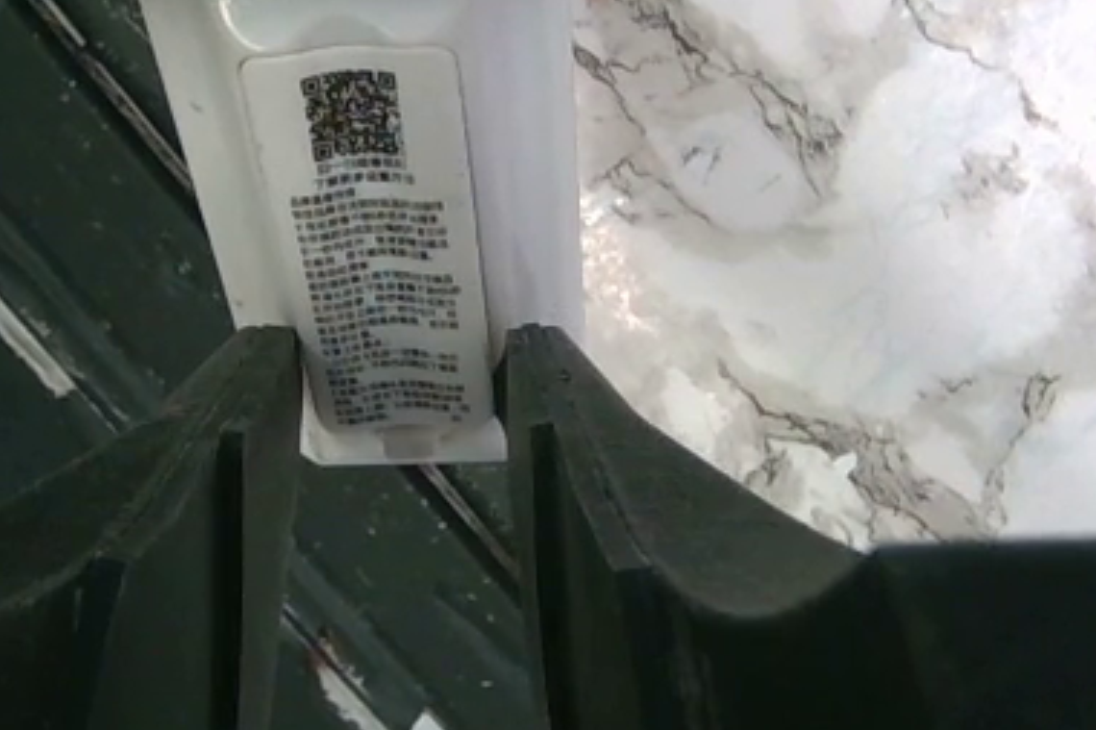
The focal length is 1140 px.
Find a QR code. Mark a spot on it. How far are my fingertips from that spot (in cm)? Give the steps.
Where the fingertips would meet: pixel (402, 349), depth ≈ 14.9 cm
QR code: pixel (356, 119), depth ≈ 12.7 cm
Ahead = object depth - fingertip depth = 12.7 - 14.9 = -2.2 cm
Right of the fingertips ≈ -0.4 cm
Down from the fingertips ≈ -2.9 cm
Distance = √(ahead² + right² + down²) = √((-2.2)² + (-0.4)² + (-2.9)²) = 3.7 cm
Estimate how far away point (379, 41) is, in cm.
12.2
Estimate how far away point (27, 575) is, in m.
0.070
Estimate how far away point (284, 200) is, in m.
0.134
